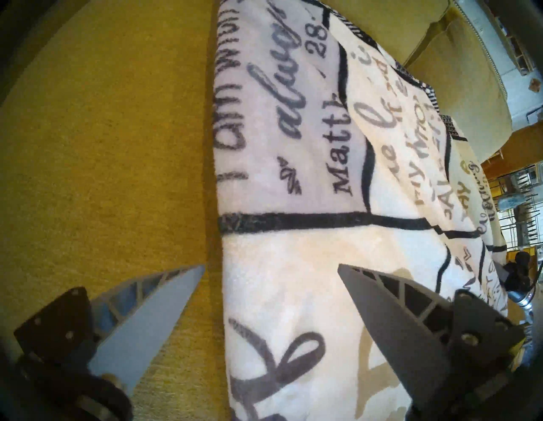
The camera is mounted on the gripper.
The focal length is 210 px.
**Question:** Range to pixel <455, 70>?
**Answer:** 42.3 cm

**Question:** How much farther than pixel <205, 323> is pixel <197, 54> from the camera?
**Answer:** 3.6 cm

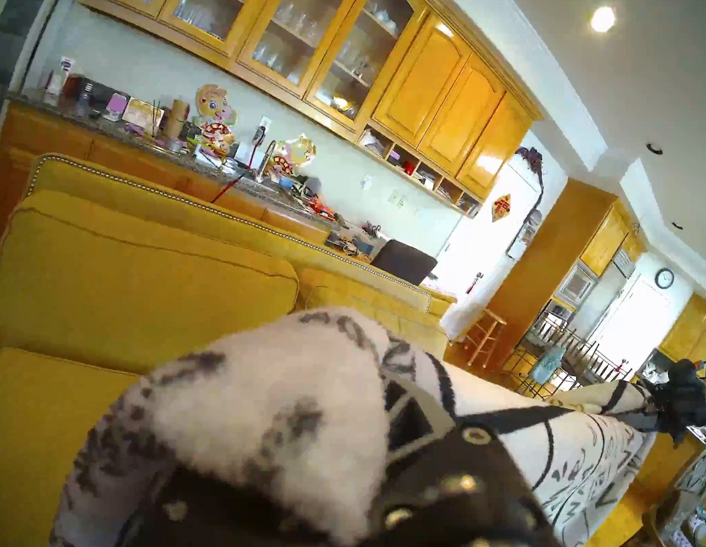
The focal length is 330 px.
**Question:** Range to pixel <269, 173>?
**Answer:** 217.7 cm

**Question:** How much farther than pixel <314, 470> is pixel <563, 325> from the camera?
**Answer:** 357.5 cm

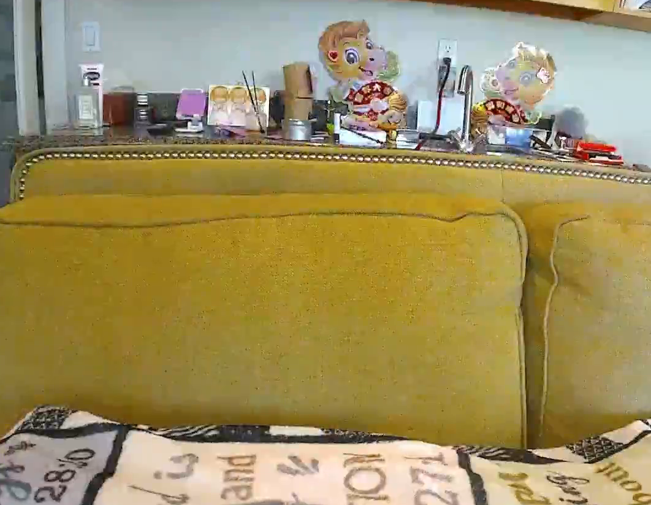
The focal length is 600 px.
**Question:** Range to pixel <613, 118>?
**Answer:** 218.6 cm

